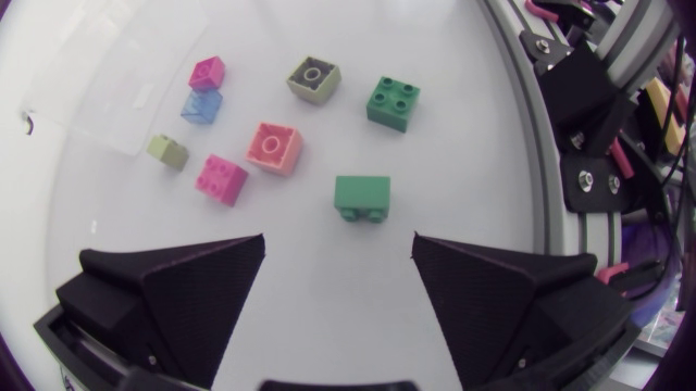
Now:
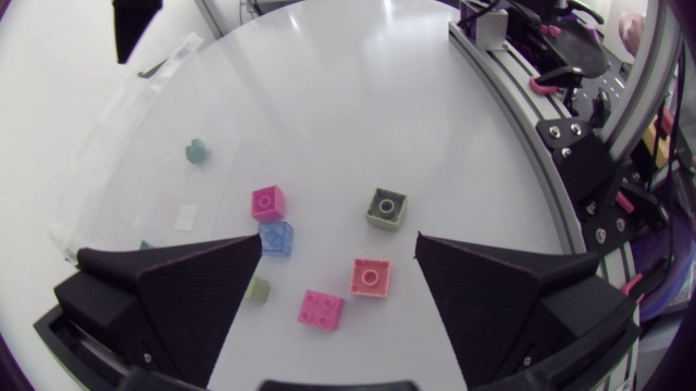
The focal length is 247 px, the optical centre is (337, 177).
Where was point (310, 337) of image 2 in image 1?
[207, 210]
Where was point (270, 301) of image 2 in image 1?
[185, 170]
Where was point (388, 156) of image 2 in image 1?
[338, 36]
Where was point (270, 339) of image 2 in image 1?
[175, 209]
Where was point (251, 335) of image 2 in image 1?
[162, 204]
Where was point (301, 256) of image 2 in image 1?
[221, 124]
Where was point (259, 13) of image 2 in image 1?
out of view
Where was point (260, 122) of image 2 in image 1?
[230, 8]
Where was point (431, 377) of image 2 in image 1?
[319, 293]
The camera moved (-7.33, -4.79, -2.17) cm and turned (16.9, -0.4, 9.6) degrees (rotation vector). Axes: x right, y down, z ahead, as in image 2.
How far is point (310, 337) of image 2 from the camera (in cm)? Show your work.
Same point in image 1: (207, 210)
Lens distortion: too large to triangulate
Depth ≈ 19.1 cm
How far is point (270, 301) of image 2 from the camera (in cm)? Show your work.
Same point in image 1: (185, 170)
Lens distortion: too large to triangulate
Depth ≈ 21.8 cm
